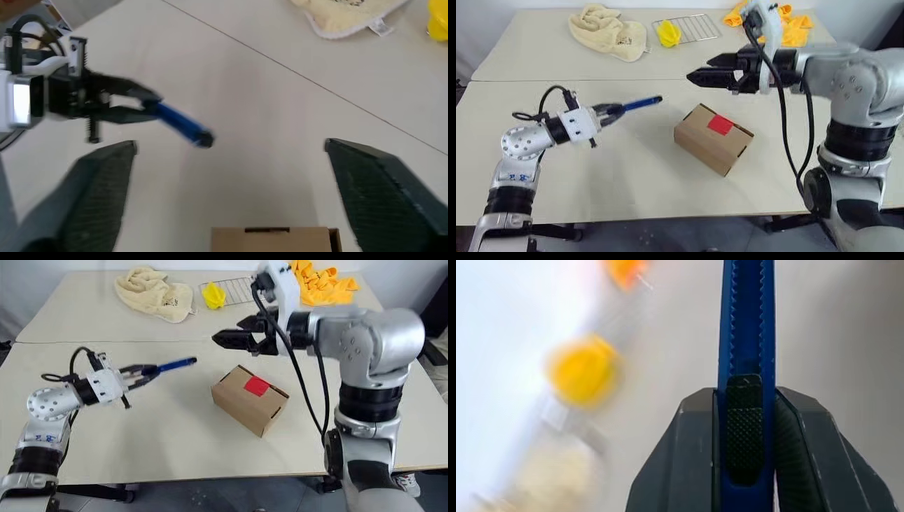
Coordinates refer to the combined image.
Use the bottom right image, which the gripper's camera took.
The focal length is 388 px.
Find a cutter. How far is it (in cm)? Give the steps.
Location: (747, 325)
Opposite edges: (719, 346), (775, 347)
Size in the image = √((775 - 719)² + (347 - 346)²) = 56 px
Actual size ≈ 1.4 cm
Depth = focal length × actual size / size in the image = 388 × 1.4 / 56 = 9.7 cm
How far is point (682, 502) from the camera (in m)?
0.060
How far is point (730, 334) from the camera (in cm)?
9.8
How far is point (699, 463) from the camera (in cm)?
6.5
